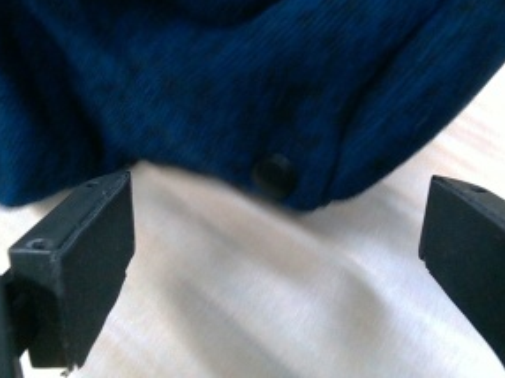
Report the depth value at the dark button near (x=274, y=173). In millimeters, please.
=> Estimated at 102 millimeters.
